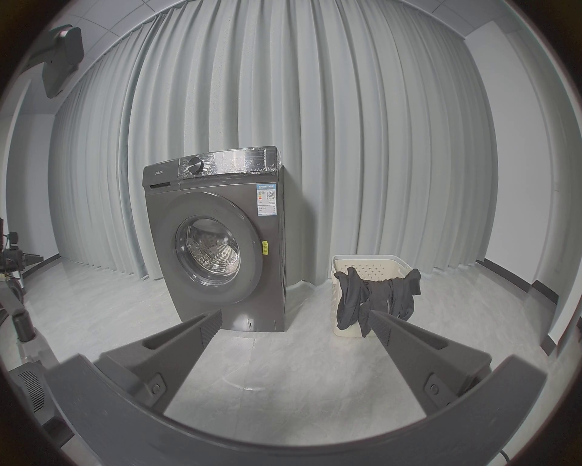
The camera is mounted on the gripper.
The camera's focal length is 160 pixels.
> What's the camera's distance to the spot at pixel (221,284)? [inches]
23.7 inches, roughly.
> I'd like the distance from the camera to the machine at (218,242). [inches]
26.9 inches from the camera.
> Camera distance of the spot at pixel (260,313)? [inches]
26.4 inches.
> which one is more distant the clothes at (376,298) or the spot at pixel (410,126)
It's the spot at pixel (410,126).
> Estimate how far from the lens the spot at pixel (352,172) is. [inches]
The camera is 35.5 inches from the spot at pixel (352,172).
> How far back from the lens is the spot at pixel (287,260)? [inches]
40.8 inches or so.
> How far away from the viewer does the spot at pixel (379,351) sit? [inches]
It's 22.1 inches away.
